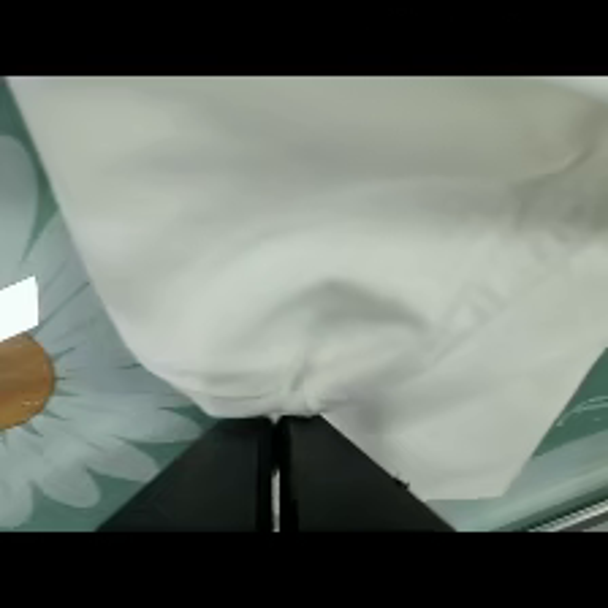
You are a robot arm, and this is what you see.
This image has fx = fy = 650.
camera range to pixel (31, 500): 18.4 cm
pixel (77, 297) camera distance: 13.8 cm
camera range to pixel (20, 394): 15.4 cm
